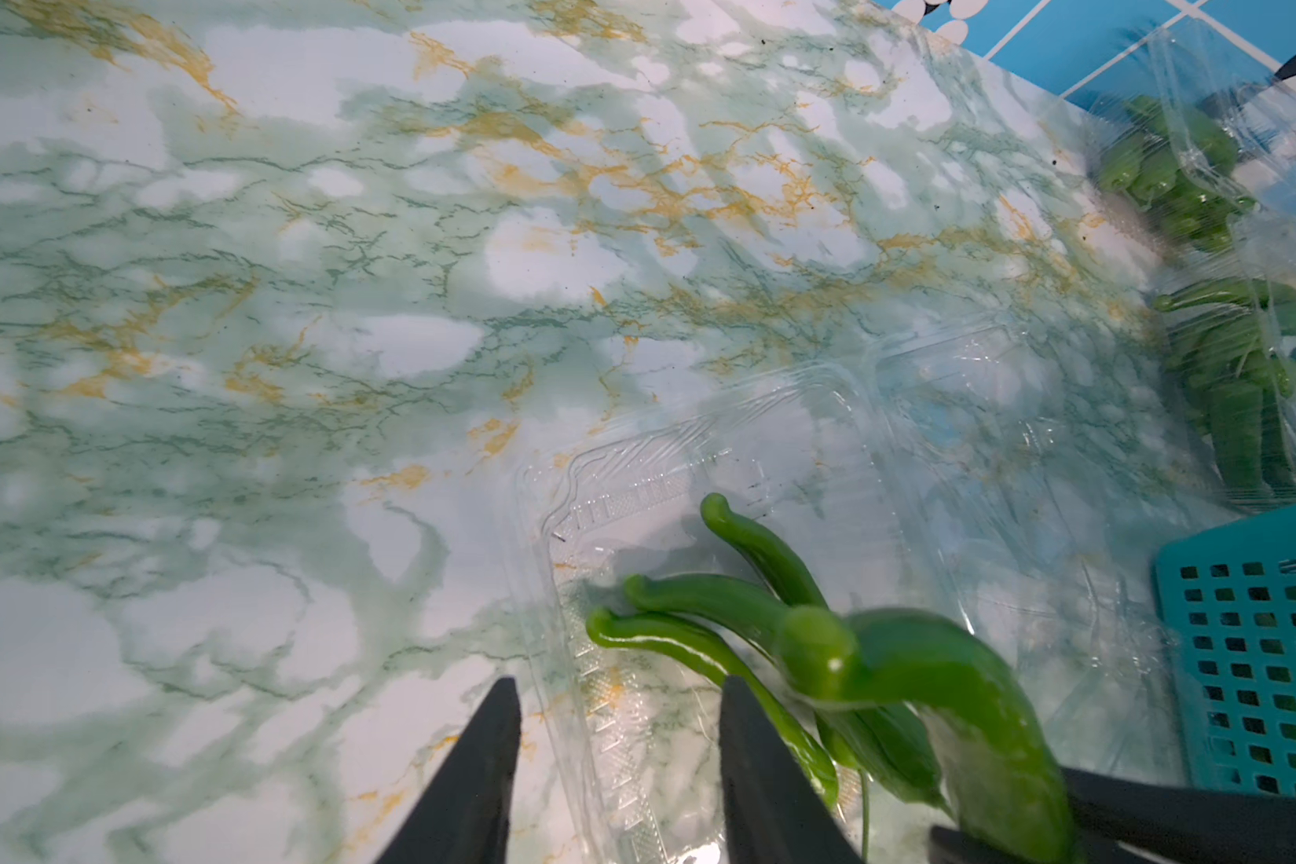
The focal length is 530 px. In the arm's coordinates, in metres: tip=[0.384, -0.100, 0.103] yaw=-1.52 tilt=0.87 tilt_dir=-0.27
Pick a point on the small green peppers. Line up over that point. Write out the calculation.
Small green peppers: pixel (686, 640)
Spot straight below the gripper: (512, 660)
Error right in the image ≈ 0.058 m
Error up in the image ≈ 0.006 m
Image right, in the arm's axes = (cos(yaw), sin(yaw)) = (cos(-1.52), sin(-1.52)) = (0.051, -0.999)
Image up, in the arm's axes = (-sin(yaw), cos(yaw)) = (0.999, 0.051)
Move = error right × image right + error up × image up = 0.058 × (0.051, -0.999) + 0.006 × (0.999, 0.051) = (0.009, -0.058) m
Goal = tip + move = (0.384, -0.100) + (0.009, -0.058) = (0.393, -0.158) m
Distance to move = √(0.009² + (-0.058)²) = 0.059 m
Already lined up (within 0.02 m)? 0.059 ≥ 0.02, so no
